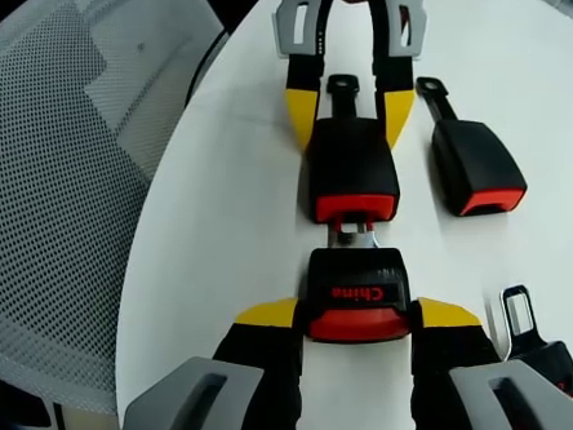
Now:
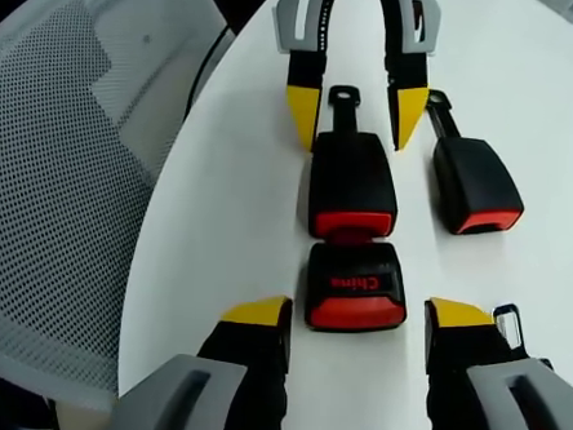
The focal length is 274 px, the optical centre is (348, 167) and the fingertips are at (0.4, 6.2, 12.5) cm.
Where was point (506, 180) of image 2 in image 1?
[507, 160]
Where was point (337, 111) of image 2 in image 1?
[336, 99]
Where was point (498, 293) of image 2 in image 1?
[505, 275]
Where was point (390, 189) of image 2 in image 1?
[391, 172]
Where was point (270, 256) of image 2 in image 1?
[272, 248]
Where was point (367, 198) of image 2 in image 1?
[367, 182]
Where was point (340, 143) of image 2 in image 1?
[338, 131]
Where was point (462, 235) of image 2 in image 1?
[465, 217]
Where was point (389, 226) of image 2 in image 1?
[391, 209]
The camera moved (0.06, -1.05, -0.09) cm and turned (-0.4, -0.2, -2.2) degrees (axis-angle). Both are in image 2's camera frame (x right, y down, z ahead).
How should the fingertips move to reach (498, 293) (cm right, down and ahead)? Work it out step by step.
Same point in image 1: (505, 275)
Lens distortion: too large to triangulate
Depth: about 14.9 cm
Right of the camera: about 10.0 cm
Down from the camera: about 8.4 cm
Offset = (right, down, depth) - fingertips = (10.0, 8.4, 14.9) - (0.4, 6.2, 12.5) = (9.6, 2.2, 2.4) cm
Between the fingers? no
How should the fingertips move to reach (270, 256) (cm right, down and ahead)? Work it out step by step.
Same point in image 1: (272, 248)
Lens distortion: too large to triangulate
Depth: about 15.8 cm
Right of the camera: about -4.8 cm
Down from the camera: about 5.5 cm
Offset = (right, down, depth) - fingertips = (-4.8, 5.5, 15.8) - (0.4, 6.2, 12.5) = (-5.2, -0.7, 3.3) cm
Between the fingers? no
